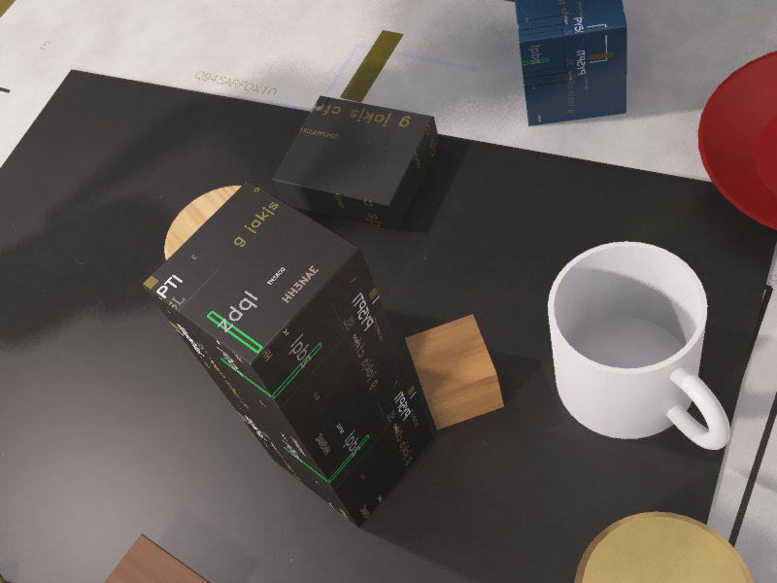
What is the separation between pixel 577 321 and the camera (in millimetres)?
568

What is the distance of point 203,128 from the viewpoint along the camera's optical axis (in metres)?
0.743

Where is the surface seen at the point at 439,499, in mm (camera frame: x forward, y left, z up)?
(547, -29, -117)

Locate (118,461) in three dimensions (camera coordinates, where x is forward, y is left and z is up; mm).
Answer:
(601, 167, -105)

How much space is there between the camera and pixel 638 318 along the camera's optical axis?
1.897 feet

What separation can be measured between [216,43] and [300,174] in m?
0.203

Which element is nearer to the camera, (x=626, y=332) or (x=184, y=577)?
(x=184, y=577)

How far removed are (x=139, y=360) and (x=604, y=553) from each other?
0.325 metres

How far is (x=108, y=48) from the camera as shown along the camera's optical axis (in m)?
0.821

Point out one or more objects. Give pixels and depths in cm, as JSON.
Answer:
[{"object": "box", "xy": [297, 346], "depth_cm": 40.6}]

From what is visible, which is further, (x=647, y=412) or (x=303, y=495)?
(x=303, y=495)

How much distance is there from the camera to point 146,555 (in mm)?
537

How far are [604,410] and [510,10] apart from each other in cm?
36.3

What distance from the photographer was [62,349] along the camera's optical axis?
65.6cm

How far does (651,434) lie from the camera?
542 mm

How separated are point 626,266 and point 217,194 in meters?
0.230

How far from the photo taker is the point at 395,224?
649 mm

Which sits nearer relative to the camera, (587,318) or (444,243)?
(587,318)
